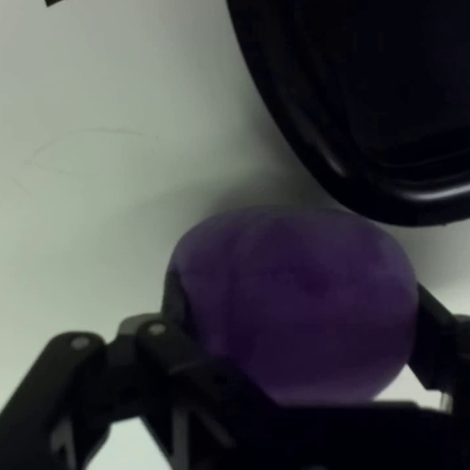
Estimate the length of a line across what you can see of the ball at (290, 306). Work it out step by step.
Physical size ≈ 6.3 cm
Endpoints: (190, 306), (418, 306)
Size in pixels = 418 - 190 = 228 px
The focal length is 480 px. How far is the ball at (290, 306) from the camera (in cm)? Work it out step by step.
Depth = focal length · physical size / size in pixels = 480 · 6.3 / 228 = 13.3 cm
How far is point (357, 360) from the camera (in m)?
0.13
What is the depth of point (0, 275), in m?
0.21
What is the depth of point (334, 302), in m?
0.13
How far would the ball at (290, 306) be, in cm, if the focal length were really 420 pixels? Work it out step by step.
Depth = focal length · physical size / size in pixels = 420 · 6.3 / 228 = 11.6 cm
